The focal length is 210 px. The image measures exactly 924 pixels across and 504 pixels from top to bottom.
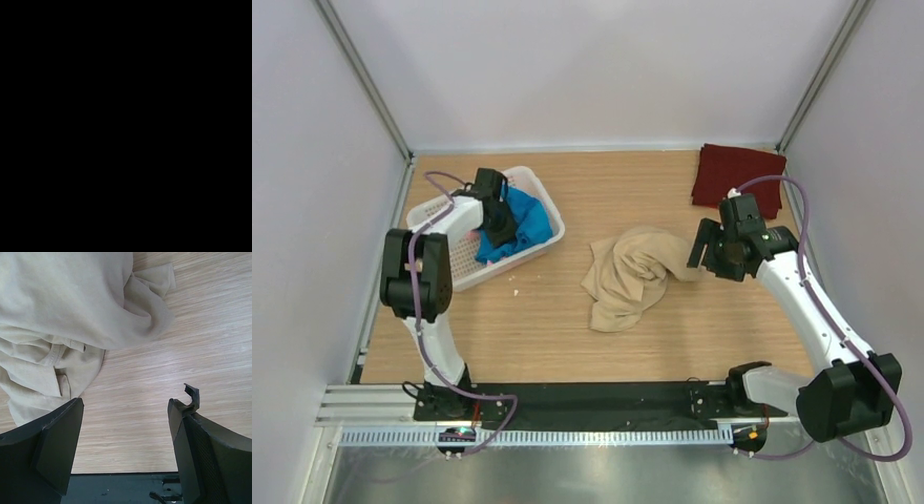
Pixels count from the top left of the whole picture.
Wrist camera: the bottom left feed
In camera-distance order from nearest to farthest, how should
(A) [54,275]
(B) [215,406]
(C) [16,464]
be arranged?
(C) [16,464], (A) [54,275], (B) [215,406]

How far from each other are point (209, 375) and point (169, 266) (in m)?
0.140

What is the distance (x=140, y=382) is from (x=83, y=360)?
8.5cm

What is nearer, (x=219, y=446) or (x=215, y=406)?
(x=219, y=446)

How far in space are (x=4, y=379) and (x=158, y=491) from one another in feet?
1.038

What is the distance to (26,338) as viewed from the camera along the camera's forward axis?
229mm

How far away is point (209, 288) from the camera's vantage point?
0.748ft

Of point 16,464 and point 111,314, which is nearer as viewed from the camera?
point 16,464

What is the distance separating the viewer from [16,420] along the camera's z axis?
34.1 centimetres

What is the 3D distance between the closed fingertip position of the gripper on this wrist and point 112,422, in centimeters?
19.0

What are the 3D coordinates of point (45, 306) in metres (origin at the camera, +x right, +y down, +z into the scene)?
(-0.080, -0.071, 0.203)

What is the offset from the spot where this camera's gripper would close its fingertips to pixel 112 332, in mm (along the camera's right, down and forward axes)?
(-13, -64, 59)

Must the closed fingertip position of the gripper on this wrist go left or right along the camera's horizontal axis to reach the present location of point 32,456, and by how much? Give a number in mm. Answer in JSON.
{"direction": "left", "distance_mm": 33}

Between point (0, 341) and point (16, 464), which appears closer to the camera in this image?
point (16, 464)

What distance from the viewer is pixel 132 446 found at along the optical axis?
340 mm

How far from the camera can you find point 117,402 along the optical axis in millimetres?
313

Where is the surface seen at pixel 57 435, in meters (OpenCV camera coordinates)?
(-0.032, 0.027, 0.098)

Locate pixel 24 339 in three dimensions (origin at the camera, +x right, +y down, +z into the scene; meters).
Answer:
(-0.114, -0.042, 0.229)

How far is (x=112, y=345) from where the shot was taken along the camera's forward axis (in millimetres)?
224

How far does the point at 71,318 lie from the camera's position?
20.5 cm

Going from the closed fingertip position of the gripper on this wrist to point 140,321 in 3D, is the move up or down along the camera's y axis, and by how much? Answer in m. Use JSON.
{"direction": "up", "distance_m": 0.075}

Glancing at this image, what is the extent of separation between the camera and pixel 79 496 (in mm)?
416

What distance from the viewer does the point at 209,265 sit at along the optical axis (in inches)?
8.64

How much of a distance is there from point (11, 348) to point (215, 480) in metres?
0.242

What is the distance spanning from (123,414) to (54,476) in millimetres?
225

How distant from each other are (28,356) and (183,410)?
0.632 ft

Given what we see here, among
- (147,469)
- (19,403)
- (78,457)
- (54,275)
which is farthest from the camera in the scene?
(78,457)
